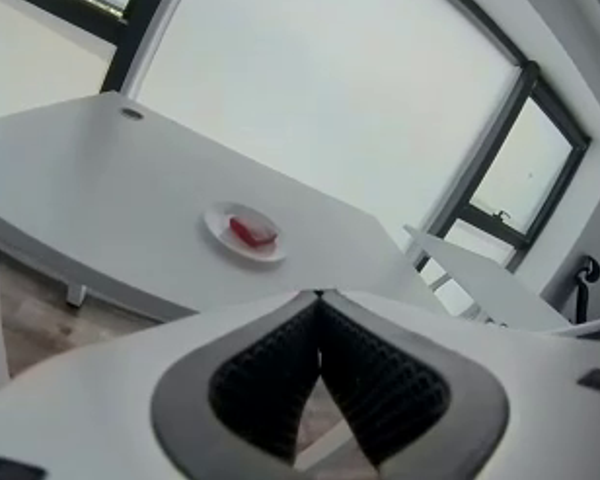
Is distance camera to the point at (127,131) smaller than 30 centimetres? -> No
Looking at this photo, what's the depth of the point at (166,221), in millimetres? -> 377 millimetres
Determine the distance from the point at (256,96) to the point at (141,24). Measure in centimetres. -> 47.3 centimetres
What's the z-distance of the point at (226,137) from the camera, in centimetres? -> 104.6 centimetres
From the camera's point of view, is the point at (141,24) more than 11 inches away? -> Yes
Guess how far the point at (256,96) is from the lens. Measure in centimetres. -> 97.8 centimetres
